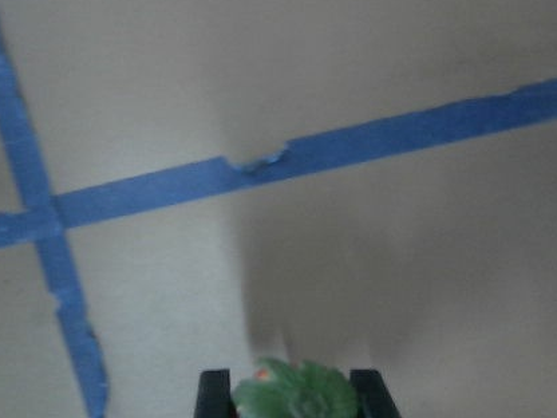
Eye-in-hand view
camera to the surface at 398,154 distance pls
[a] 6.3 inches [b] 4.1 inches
[a] 6.3 inches
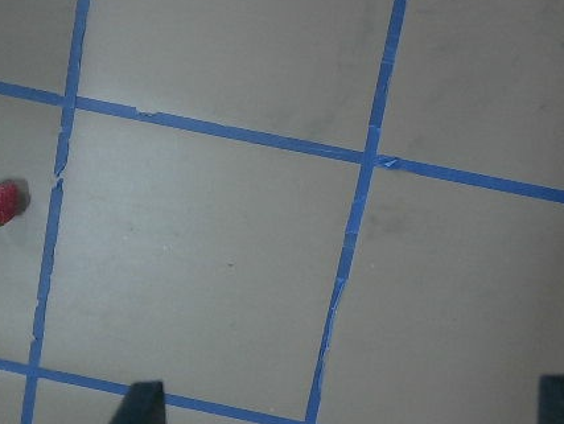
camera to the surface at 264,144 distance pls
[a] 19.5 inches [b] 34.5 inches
[a] 19.5 inches
